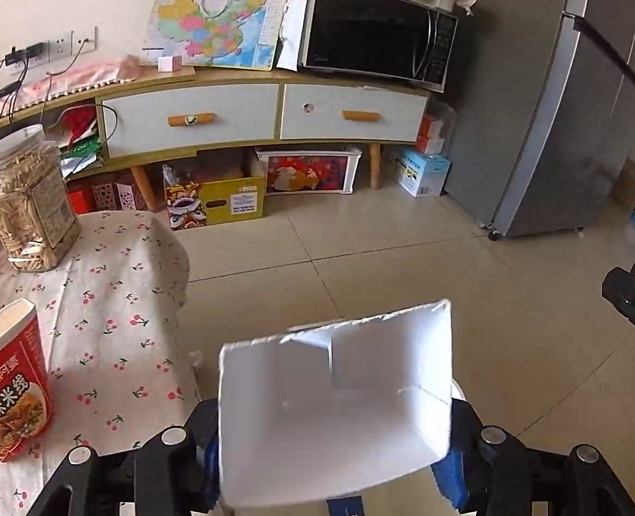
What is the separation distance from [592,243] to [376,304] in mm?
1246

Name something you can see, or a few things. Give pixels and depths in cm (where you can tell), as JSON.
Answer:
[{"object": "cherry-print table", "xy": [121, 309], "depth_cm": 27.4}, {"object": "open blue-and-white carton", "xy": [340, 402]}, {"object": "grey fridge", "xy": [570, 79], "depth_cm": 63.7}, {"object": "sideboard", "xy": [252, 112], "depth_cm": 83.2}, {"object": "microwave", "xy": [373, 35], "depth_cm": 75.1}]

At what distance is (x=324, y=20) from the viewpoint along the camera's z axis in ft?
2.244

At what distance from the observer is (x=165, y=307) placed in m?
0.299

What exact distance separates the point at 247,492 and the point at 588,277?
1.368 meters

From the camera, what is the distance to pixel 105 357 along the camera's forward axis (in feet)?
0.762

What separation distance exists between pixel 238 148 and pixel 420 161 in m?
0.636

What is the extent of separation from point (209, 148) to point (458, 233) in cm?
80.8

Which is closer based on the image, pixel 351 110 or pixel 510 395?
pixel 510 395

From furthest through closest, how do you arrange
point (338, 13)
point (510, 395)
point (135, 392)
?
point (338, 13) → point (510, 395) → point (135, 392)

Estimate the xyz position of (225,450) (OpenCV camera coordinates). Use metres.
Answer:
(-0.023, 0.046, 0.070)

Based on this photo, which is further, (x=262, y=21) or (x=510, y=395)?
(x=262, y=21)

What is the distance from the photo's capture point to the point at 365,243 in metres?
0.929

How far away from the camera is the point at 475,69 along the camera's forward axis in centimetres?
92.5

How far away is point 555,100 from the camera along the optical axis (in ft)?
2.270

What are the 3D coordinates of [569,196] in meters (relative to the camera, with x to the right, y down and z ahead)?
(0.936, -0.257, 0.995)

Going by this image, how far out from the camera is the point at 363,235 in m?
0.959

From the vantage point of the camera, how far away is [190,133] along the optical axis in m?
0.802
